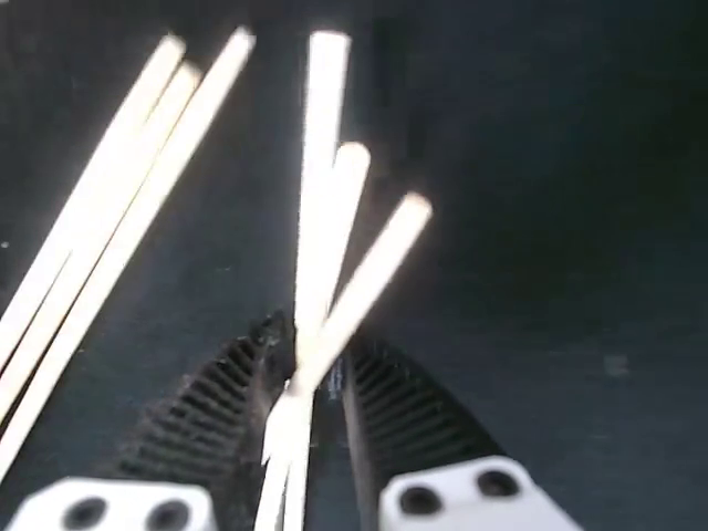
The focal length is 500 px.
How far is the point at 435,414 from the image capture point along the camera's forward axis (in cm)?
9.5

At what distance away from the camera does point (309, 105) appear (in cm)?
10.9

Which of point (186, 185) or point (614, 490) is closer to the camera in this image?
point (186, 185)

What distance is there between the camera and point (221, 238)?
0.402 feet

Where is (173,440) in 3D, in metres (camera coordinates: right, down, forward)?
(-0.030, 0.032, 0.087)

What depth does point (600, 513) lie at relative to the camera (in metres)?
0.167

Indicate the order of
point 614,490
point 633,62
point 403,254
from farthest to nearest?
point 614,490, point 403,254, point 633,62

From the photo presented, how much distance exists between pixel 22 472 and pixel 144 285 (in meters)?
0.092

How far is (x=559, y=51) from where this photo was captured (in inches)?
4.04

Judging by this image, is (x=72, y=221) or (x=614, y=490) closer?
(x=72, y=221)

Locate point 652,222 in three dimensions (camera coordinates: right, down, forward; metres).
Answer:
(0.072, -0.008, 0.119)

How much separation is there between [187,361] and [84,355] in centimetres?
3.0

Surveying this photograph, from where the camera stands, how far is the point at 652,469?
15.7 cm

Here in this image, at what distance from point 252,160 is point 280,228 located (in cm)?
1.7

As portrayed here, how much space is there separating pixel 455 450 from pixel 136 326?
0.300 ft

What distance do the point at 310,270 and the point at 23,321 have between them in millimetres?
82

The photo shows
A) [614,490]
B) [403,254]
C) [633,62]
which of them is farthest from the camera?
[614,490]

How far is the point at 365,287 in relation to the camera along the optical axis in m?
0.126

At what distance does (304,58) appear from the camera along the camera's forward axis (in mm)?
105

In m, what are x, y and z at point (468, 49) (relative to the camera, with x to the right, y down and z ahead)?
(0.025, -0.043, 0.103)

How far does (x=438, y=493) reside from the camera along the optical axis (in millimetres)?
76

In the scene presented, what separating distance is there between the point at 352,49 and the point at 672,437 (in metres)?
0.144
